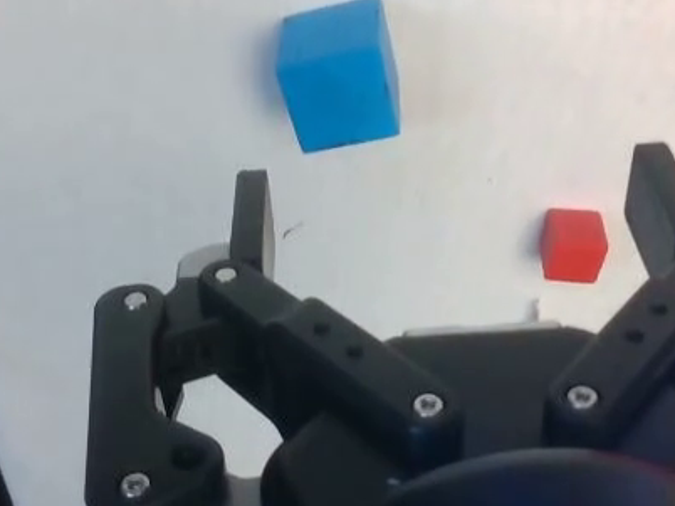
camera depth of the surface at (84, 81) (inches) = 21.3
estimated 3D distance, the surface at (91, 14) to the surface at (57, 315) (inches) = 8.5
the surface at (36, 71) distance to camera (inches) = 21.2
